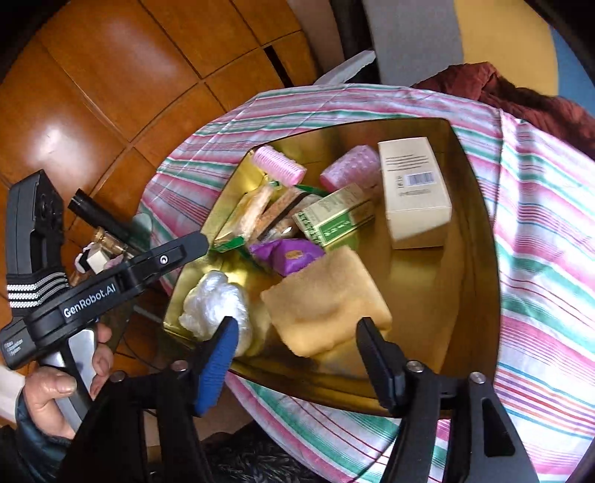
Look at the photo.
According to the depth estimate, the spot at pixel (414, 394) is 5.8 centimeters from the camera.
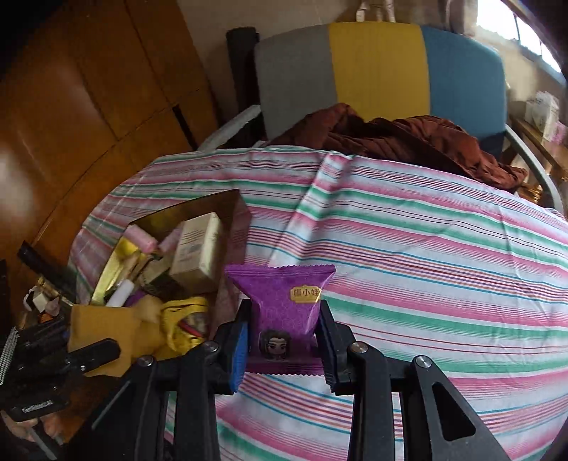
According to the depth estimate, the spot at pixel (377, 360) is 6.8 centimeters from the camera.
